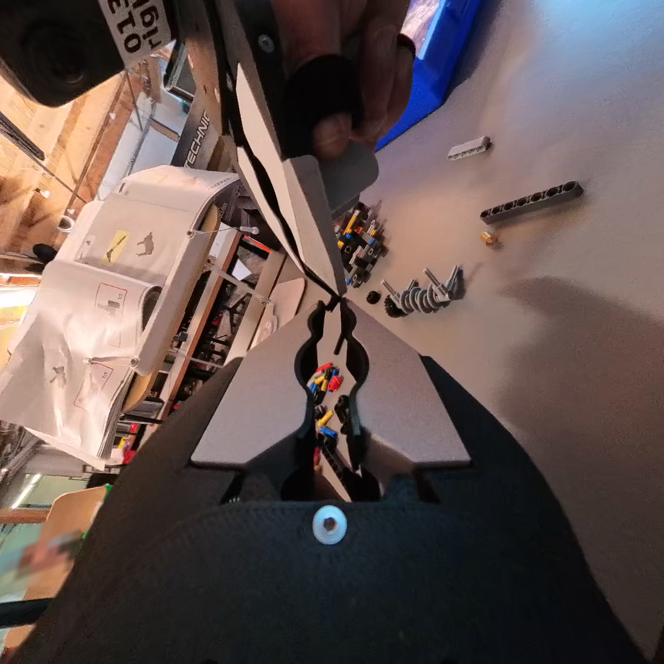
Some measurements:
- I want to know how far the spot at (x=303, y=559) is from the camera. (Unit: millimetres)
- 45 millimetres
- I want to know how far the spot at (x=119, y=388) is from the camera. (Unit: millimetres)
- 366 millimetres
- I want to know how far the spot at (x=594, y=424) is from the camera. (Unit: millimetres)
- 120 millimetres
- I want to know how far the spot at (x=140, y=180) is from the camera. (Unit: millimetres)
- 466 millimetres
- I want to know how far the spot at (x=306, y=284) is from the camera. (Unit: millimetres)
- 453 millimetres
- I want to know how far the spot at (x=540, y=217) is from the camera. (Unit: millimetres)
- 171 millimetres
